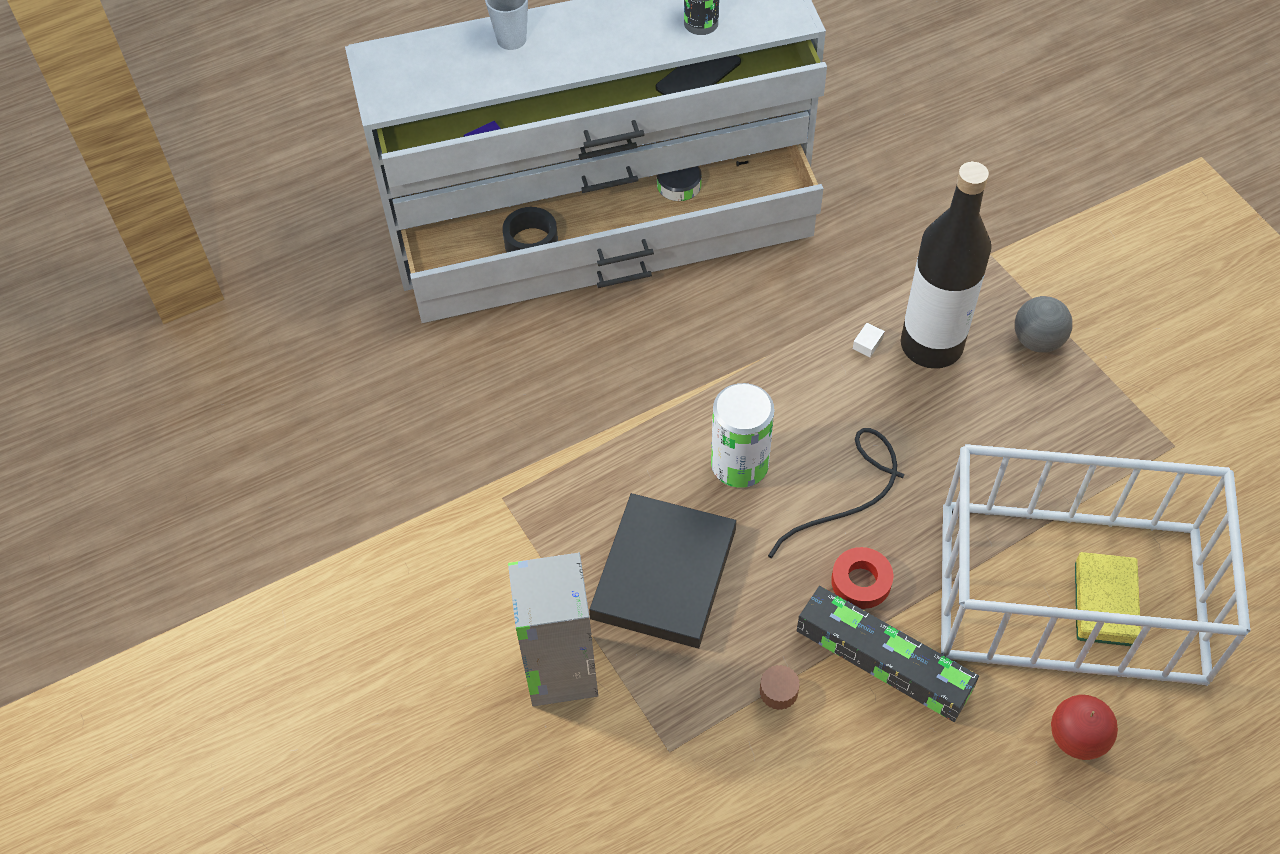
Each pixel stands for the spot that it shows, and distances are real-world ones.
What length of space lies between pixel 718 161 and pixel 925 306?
116.8 centimetres

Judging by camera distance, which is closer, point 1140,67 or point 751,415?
point 751,415

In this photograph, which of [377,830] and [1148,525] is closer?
[377,830]

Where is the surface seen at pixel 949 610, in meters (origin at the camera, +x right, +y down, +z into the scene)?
(0.327, 0.194, 1.597)

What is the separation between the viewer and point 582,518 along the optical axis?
1.70 m

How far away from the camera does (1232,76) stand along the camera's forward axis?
3.13 m

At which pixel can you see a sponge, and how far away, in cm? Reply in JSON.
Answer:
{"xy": [1107, 594], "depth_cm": 160.4}

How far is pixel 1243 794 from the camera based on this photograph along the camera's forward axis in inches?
59.51

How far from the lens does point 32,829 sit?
151.8cm

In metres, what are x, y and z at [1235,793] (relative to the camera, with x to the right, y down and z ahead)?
(0.596, 0.367, 1.512)

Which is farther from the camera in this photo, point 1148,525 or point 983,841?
point 1148,525

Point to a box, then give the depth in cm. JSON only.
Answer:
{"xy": [663, 570], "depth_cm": 163.0}

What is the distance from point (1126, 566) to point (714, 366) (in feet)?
4.07

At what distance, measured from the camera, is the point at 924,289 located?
169.0 cm

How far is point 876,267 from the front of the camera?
2885mm

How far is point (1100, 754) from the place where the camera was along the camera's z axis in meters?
1.50

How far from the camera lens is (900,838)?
58.86 inches

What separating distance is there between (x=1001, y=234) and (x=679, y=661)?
160.2 centimetres

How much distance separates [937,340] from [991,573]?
281 millimetres
